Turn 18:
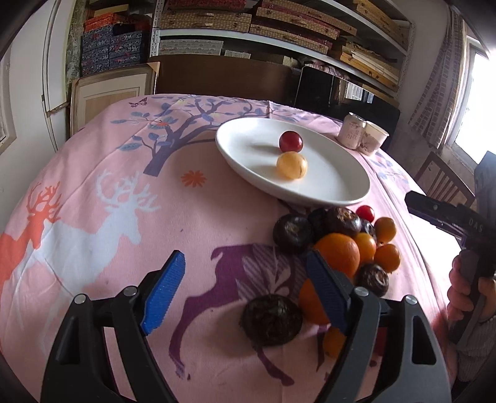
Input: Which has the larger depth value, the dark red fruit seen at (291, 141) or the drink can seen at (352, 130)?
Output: The drink can.
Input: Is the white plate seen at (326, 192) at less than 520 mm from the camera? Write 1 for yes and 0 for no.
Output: 1
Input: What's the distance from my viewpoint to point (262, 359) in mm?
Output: 106 mm.
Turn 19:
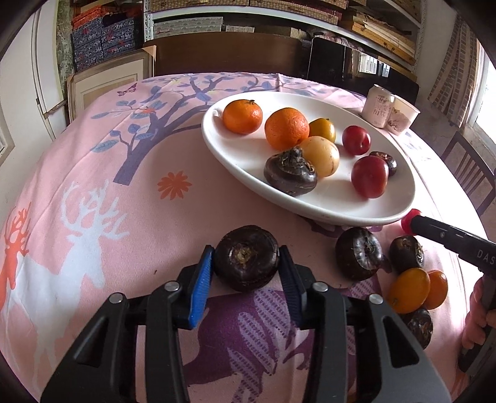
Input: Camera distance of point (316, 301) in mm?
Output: 72 mm.
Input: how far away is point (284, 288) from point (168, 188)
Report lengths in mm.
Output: 128 mm.
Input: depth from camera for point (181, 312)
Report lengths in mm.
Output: 66 mm.
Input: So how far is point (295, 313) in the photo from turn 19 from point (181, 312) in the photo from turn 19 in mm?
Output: 50 mm.
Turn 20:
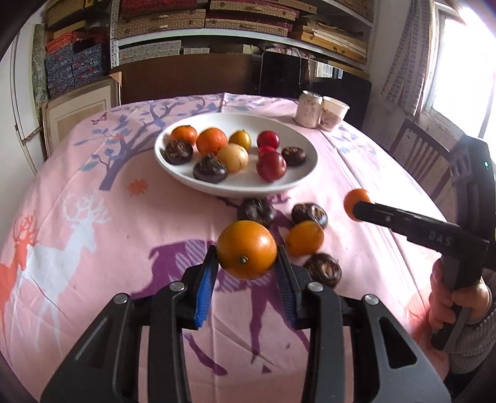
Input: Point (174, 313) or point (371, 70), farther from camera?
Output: Point (371, 70).
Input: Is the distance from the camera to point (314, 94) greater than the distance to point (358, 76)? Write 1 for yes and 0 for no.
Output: 0
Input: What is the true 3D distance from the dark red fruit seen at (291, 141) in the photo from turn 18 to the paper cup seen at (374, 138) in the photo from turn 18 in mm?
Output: 295 mm.
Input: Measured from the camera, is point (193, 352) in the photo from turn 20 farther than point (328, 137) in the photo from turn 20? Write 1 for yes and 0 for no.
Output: 0
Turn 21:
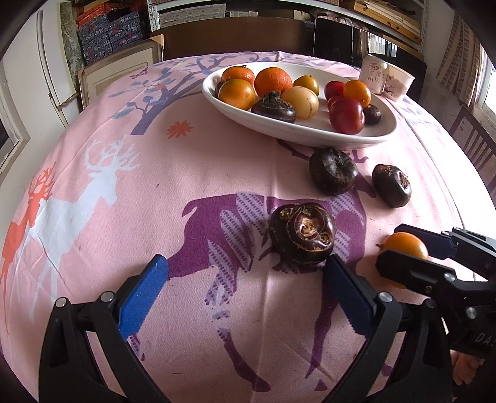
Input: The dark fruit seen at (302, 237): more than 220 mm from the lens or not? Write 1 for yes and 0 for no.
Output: 0
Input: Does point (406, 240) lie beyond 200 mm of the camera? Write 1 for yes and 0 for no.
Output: 0
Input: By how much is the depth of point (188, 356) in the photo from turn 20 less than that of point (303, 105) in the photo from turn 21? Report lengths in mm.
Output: 64 mm.
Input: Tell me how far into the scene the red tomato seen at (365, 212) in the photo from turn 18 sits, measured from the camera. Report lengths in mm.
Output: 222 mm.
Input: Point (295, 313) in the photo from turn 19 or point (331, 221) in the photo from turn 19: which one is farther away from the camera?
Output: Point (331, 221) in the photo from turn 19.
